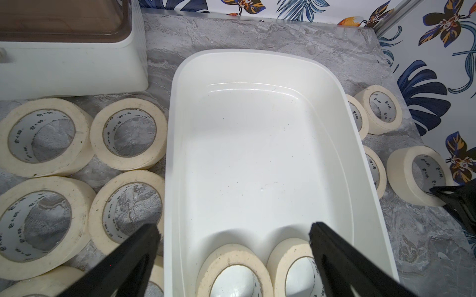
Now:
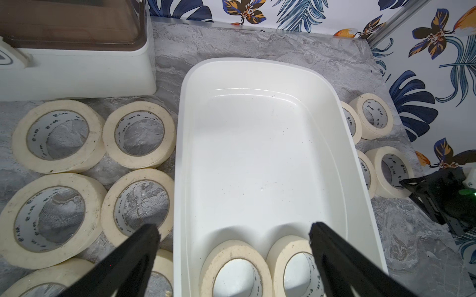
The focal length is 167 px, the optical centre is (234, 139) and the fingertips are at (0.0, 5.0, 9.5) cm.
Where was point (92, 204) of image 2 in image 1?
[78, 210]
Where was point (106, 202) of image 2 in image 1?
[94, 207]
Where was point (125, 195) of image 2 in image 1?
[116, 199]
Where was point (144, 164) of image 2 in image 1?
[134, 165]
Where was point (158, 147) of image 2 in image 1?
[150, 147]
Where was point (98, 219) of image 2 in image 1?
[85, 226]
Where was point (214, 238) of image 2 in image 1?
[212, 242]
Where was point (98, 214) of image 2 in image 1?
[86, 220]
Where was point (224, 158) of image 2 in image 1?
[221, 157]
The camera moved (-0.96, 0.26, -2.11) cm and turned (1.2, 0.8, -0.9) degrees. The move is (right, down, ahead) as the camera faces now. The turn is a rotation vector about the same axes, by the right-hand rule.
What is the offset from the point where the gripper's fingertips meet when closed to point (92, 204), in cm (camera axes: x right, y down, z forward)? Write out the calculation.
In image 1: (78, 210)
Lens distortion: small
Corrected for the turn = (78, 210) rotated by (-1.2, -0.8, 0.9) degrees = (71, 213)
Parallax in x = 71 − 92 = -21 px
Pixels from centre = 71 − 234 = -163 px
Depth = (focal length × move right − pixels from centre × move ahead) / parallax = (167 × (-0.96) − (-163) × (-2.11)) / (-21) = (-160.32 − 343.93) / (-21) = -504.25 / (-21) = 24.0 cm
Right of the camera ≈ -20.5 cm
Down from the camera ≈ 8.9 cm
Offset = (right, down, depth) − fingertips = (-20.5, 8.9, 24.0) − (0.0, 5.0, 9.5) = (-20.5, 3.9, 14.5) cm
Between the fingers? no
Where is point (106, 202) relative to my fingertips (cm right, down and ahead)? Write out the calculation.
In image 1: (94, 207)
Lens distortion: small
Corrected for the turn = (94, 207) rotated by (-1.2, -0.8, 0.9) degrees = (88, 210)
Parallax in x = 88 − 106 = -18 px
Pixels from centre = 88 − 234 = -146 px
Depth = (focal length × move right − pixels from centre × move ahead) / parallax = (167 × (-0.96) − (-146) × (-2.11)) / (-18) = (-160.32 − 308.06) / (-18) = -468.38 / (-18) = 26.0 cm
Right of the camera ≈ -19.9 cm
Down from the camera ≈ 9.3 cm
Offset = (right, down, depth) − fingertips = (-19.9, 9.3, 26.0) − (0.0, 5.0, 9.5) = (-19.9, 4.3, 16.5) cm
Between the fingers? no
